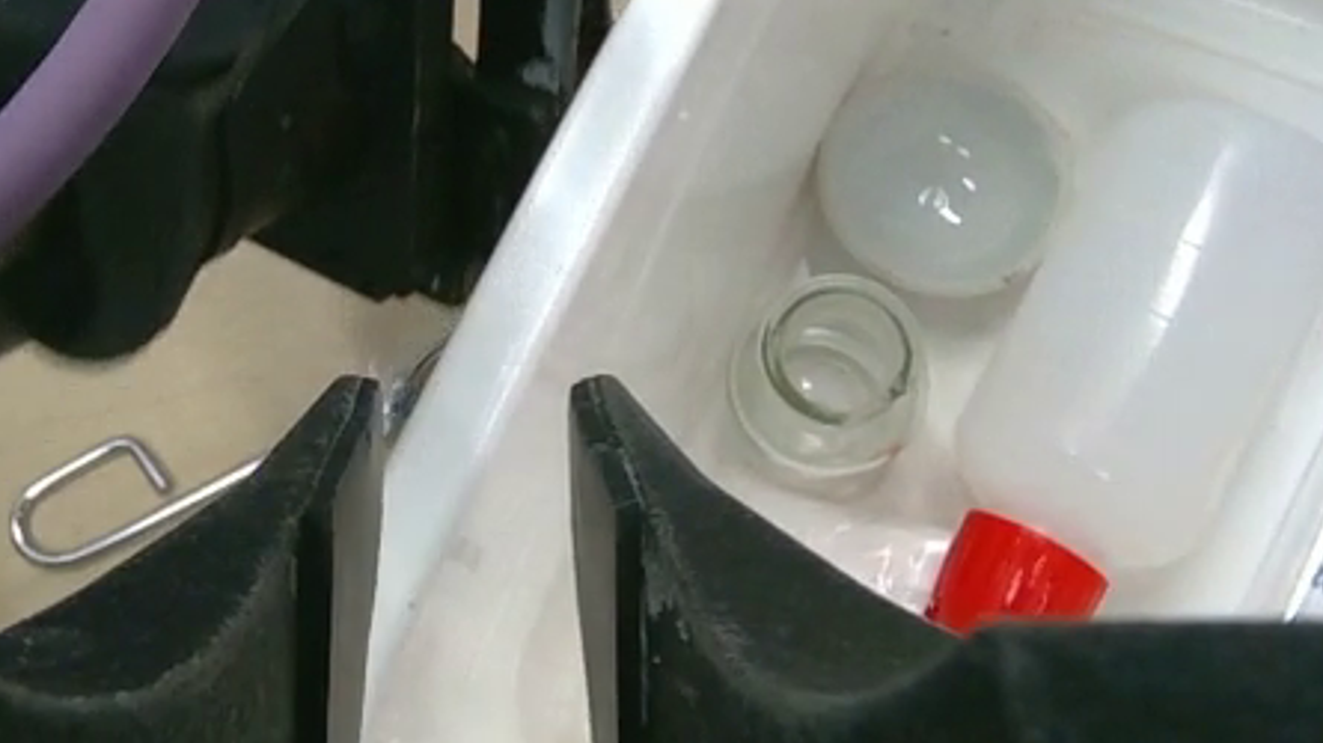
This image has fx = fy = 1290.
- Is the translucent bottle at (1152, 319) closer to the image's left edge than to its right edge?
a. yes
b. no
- b
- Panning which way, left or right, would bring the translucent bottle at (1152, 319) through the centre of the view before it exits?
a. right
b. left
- a
